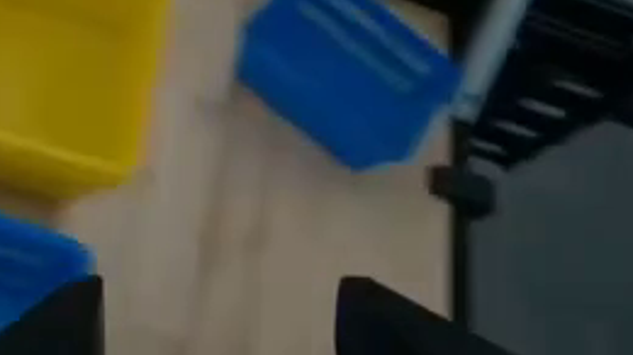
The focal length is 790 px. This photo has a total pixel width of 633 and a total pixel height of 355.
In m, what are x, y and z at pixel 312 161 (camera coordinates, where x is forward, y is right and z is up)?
(0.631, -0.006, 0.012)

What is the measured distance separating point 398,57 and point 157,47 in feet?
1.122

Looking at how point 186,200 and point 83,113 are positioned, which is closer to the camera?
point 83,113

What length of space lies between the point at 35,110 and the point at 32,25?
1.76 inches

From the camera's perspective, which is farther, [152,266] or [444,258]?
[444,258]

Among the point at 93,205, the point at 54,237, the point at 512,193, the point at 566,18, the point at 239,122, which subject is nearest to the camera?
the point at 54,237

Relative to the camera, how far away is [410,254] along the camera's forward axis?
636 millimetres

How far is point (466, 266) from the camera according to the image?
65.6cm

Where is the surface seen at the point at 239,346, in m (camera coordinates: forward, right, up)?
(0.539, -0.054, -0.116)

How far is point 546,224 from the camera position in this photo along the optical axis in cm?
189.0

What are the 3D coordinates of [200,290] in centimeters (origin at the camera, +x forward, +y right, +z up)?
(54.2, -8.1, -7.9)

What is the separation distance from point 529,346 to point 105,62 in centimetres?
151.1

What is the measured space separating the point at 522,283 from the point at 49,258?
1.598 metres

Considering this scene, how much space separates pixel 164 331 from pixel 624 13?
59.5 cm

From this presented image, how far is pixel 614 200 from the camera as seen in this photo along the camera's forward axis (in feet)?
6.619

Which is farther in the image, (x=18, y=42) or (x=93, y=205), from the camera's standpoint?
(x=93, y=205)

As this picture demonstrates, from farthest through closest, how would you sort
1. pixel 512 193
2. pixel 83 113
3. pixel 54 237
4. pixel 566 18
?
pixel 512 193 → pixel 566 18 → pixel 83 113 → pixel 54 237

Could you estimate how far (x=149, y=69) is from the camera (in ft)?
1.117

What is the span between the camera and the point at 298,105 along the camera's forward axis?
2.060 feet

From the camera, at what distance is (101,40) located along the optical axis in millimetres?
378

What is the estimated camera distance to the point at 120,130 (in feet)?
1.106

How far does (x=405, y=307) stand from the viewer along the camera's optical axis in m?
0.098

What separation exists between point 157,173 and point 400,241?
20.0 centimetres
